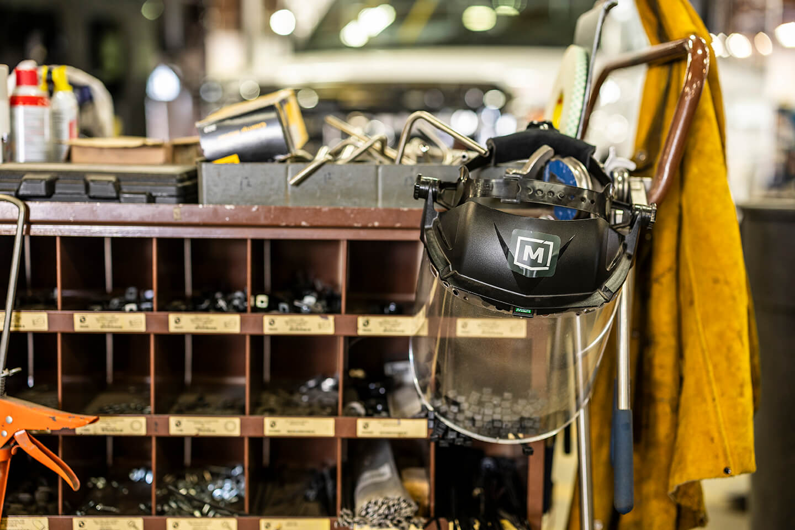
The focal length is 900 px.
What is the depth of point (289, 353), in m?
1.490
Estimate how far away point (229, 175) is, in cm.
120.7
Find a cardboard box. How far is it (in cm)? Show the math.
Position in the image: (134, 150)
Endpoints: (70, 150), (200, 150)
Size in pixels = 200 - 70 = 130 px
Real size ≈ 19.1 cm
Depth = focal length * real size / size in pixels = 900 * 19.1 / 130 = 132.2 cm
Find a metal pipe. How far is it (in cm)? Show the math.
Position in the image: (683, 103)
Endpoints: (657, 203), (672, 41)
Size in pixels = sqrt((672 - 657)^2 + (203 - 41)^2) = 163 px
Real size ≈ 20.8 cm
Depth = focal length * real size / size in pixels = 900 * 20.8 / 163 = 114.8 cm
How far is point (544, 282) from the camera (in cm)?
94.7
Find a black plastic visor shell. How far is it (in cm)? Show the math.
Position in the image: (492, 255)
Endpoints: (425, 245), (627, 271)
Size in pixels = sqrt((627 - 425)^2 + (271 - 245)^2) = 204 px
Real size ≈ 21.8 cm
Depth = focal length * real size / size in pixels = 900 * 21.8 / 204 = 96.2 cm
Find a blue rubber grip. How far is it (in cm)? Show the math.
Position in the image: (623, 461)
Endpoints: (621, 410), (624, 513)
Size in pixels = sqrt((624 - 621)^2 + (513 - 410)^2) = 103 px
Real size ≈ 12.5 cm
Depth = focal length * real size / size in pixels = 900 * 12.5 / 103 = 109.2 cm
